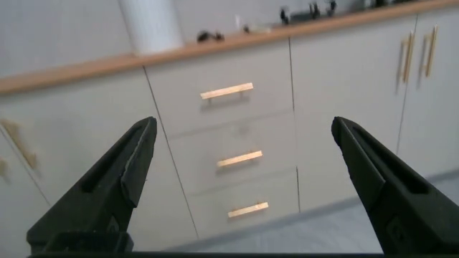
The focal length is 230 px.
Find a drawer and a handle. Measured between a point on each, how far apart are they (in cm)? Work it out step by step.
Drawer: pixel (255, 65), depth ≈ 70.2 cm
Handle: pixel (244, 87), depth ≈ 71.5 cm
Gap across the image ≈ 7.0 cm
Depth gap = 71.5 − 70.2 = 1.3 cm
Total distance = √(gap across the image² + depth gap²) = √(7.0² + 1.3²) = 7.1 cm
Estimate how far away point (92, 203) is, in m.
0.07
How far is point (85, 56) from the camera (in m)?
1.09
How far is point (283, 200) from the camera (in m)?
0.95
